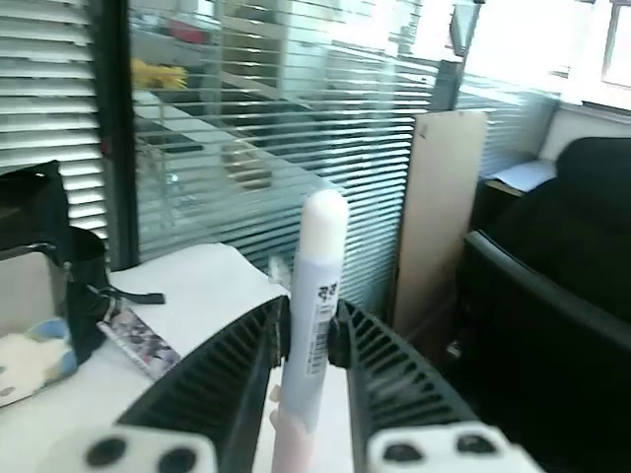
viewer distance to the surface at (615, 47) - 1734 mm
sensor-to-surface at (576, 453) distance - 662 mm
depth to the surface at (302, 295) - 130 mm
